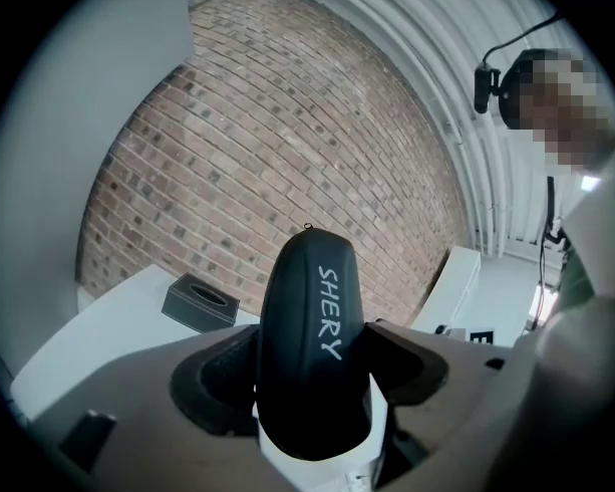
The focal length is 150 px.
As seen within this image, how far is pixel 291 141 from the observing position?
51.9 centimetres

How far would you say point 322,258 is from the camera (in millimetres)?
111

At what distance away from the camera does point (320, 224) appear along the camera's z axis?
63.8 centimetres

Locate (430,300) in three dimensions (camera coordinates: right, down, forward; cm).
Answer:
(104.6, 46.4, 102.1)

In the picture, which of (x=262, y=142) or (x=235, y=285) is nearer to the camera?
(x=262, y=142)

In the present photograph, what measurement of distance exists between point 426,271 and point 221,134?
1.572 m

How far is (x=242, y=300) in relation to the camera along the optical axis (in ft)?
1.935

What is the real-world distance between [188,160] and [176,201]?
0.152 meters

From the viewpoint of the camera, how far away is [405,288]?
0.978 metres

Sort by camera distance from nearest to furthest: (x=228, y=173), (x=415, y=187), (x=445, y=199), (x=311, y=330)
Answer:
1. (x=311, y=330)
2. (x=228, y=173)
3. (x=415, y=187)
4. (x=445, y=199)

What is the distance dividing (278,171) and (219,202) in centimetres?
24.5

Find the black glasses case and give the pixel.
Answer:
(311,341)

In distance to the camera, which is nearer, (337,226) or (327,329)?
(327,329)

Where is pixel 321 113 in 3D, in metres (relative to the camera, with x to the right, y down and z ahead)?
(0.057, -0.567, 0.526)

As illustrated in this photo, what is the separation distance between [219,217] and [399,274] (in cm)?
106.9

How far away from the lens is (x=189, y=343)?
6.0 cm

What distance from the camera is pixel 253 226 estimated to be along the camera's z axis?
546 mm

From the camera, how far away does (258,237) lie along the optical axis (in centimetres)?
56.1
